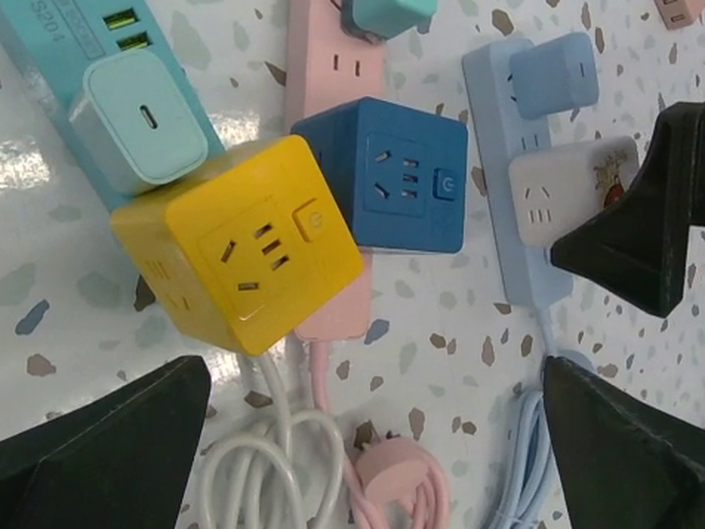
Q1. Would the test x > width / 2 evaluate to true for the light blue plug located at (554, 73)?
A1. yes

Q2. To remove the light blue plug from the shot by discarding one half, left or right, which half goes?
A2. right

